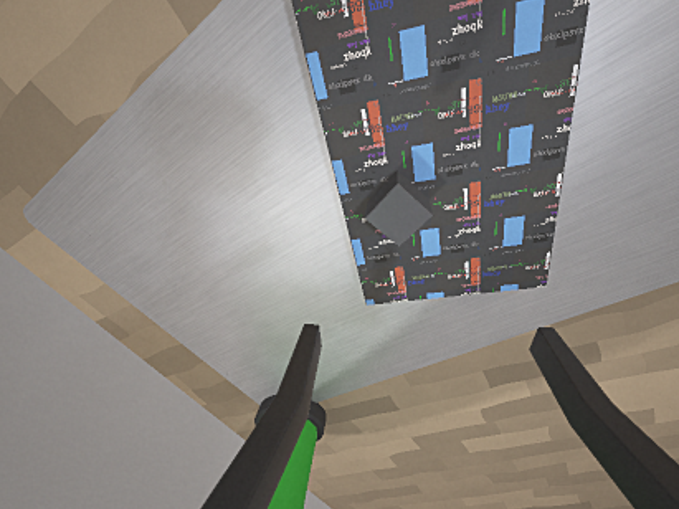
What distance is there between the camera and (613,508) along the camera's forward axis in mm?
430

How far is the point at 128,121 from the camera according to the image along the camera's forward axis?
238 millimetres

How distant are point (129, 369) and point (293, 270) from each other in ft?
5.233

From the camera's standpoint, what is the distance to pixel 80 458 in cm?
206.7

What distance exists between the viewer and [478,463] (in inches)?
16.21

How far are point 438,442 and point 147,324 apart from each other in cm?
39.2

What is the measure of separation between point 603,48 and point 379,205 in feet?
0.517

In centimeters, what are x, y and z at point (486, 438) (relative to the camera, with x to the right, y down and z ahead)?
(19.8, 24.6, 37.9)

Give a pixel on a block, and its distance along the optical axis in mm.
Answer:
(398,209), 182 mm

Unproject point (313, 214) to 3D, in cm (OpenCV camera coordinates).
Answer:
(-1.9, -3.2, 25.1)

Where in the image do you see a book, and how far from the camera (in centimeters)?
(448, 108), 17.8 centimeters

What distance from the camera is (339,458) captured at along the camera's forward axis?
452 millimetres

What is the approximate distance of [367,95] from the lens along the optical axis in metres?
0.182

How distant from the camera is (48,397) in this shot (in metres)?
1.704

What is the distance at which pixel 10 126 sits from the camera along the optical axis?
256 mm

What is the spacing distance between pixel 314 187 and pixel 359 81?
0.270 feet
